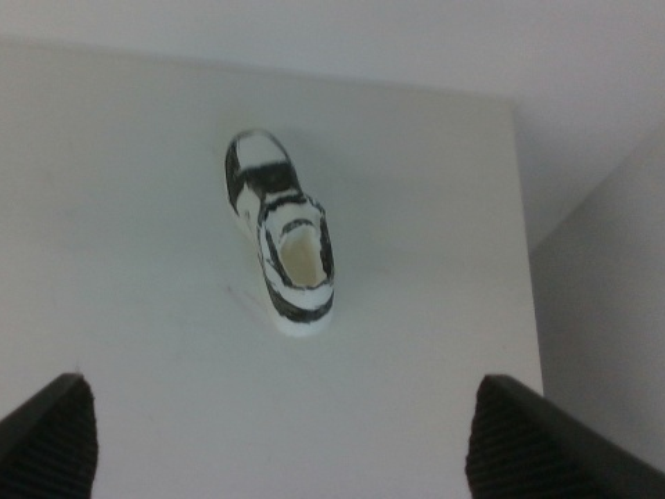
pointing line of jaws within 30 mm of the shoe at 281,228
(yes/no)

No

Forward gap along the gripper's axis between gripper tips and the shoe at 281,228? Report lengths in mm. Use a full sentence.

To be level with the shoe at 281,228, the gripper must still advance 290 mm.

